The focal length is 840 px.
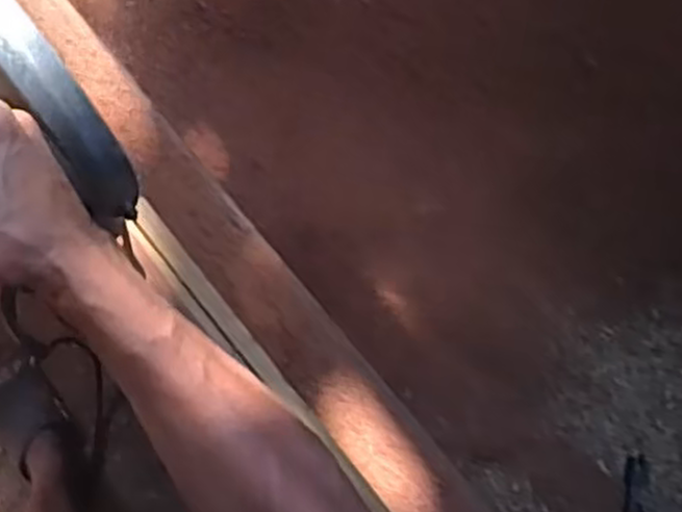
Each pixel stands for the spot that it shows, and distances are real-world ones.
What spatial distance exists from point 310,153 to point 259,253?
314mm

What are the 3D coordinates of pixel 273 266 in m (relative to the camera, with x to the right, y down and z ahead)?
(-0.064, 0.009, 0.755)

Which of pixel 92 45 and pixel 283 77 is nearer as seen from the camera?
pixel 92 45

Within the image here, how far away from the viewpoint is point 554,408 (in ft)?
3.883

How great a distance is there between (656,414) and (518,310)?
26.7cm

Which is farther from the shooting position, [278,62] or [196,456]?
[278,62]

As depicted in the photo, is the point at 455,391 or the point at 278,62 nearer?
the point at 278,62

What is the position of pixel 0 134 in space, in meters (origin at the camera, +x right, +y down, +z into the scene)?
(-0.173, -0.062, 0.401)

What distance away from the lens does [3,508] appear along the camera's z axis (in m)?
1.307

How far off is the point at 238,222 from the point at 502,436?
0.569m

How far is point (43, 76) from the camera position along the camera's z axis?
1.410 feet

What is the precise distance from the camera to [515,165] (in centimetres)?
105.5

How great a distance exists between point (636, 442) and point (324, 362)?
629 millimetres

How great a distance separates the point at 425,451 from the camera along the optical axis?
0.843 metres

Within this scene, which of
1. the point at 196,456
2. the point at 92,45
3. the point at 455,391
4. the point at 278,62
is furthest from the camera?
the point at 455,391

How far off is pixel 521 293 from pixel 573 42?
315 millimetres

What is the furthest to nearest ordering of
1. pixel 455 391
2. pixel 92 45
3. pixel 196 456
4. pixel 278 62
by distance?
1. pixel 455 391
2. pixel 278 62
3. pixel 92 45
4. pixel 196 456

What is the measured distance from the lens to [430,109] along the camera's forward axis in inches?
40.67

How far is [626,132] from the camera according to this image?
1054 millimetres

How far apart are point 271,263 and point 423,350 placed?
397 millimetres

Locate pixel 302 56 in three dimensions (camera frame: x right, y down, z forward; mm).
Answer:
(-51, -243, 1015)

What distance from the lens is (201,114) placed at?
101.6 centimetres

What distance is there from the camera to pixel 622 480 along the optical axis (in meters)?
1.229
